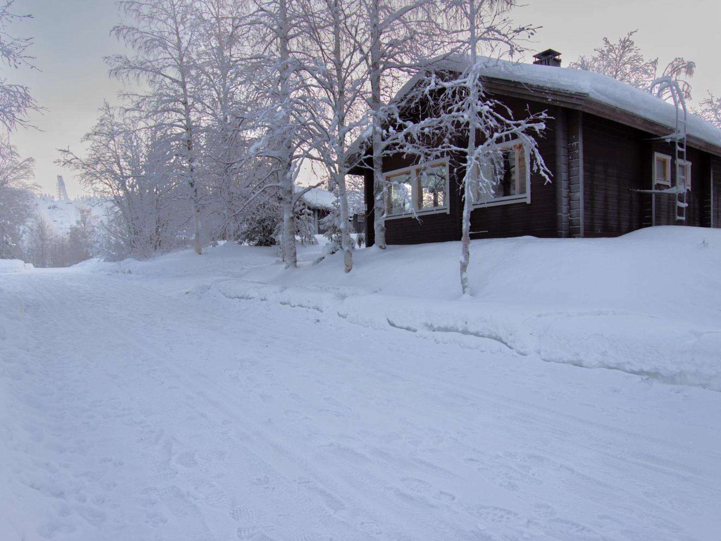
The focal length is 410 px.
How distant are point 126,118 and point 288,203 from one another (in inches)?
572

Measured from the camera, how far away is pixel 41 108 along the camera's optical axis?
11.1 metres

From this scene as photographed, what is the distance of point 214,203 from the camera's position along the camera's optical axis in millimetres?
18772

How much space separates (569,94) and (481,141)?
290 cm

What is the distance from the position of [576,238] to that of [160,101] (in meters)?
18.0

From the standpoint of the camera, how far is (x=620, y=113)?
9298 millimetres

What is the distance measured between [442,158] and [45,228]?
3019 inches

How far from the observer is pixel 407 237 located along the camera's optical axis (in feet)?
45.2

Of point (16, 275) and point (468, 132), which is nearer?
point (468, 132)

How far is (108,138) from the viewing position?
23.5 metres

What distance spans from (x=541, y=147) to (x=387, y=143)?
386 centimetres

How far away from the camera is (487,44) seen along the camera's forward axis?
7.83 metres

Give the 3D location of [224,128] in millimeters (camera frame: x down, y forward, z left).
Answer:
(-4482, 12911, 4268)

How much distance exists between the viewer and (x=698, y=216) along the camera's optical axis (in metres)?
13.5

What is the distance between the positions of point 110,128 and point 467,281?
83.6 feet

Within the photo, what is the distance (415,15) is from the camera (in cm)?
1065

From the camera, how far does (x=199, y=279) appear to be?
17.4 m

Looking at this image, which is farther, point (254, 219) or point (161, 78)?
point (254, 219)

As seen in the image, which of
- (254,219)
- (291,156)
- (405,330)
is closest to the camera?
(405,330)

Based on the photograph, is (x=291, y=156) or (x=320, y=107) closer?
(x=320, y=107)

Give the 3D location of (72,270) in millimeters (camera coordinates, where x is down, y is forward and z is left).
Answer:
(3, 29928, 20827)

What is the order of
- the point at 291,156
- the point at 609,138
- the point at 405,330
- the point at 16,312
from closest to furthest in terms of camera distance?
1. the point at 405,330
2. the point at 16,312
3. the point at 609,138
4. the point at 291,156

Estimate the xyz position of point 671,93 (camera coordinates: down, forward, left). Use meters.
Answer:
(-4.79, 10.68, -8.39)
